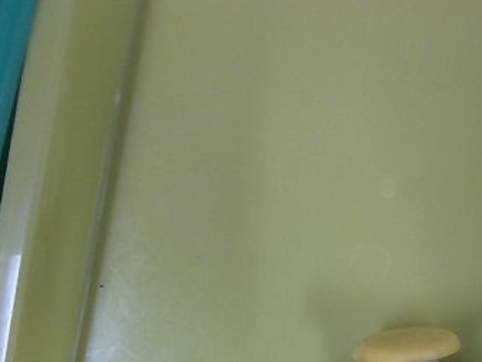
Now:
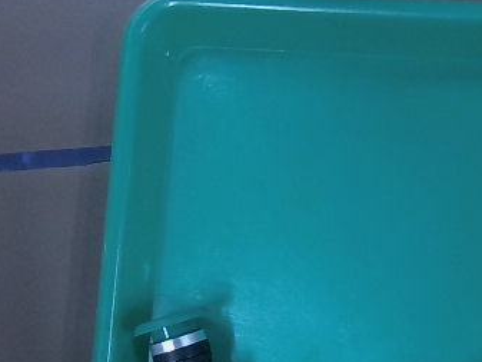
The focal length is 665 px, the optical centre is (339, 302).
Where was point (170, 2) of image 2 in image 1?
out of view
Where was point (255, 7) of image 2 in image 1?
out of view
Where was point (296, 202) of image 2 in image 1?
out of view
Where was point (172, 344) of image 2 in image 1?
out of view
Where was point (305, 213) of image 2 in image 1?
out of view
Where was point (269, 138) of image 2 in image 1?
out of view
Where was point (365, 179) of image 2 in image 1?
out of view
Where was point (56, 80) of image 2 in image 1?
out of view
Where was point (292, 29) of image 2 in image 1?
out of view
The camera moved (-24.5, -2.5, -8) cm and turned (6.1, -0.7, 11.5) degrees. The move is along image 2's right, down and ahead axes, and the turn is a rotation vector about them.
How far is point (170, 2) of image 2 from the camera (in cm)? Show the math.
In image 1: out of view, so can't triangulate
Estimated depth ≈ 33.2 cm
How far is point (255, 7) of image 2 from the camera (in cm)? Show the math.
In image 1: out of view, so can't triangulate
Estimated depth ≈ 32.9 cm
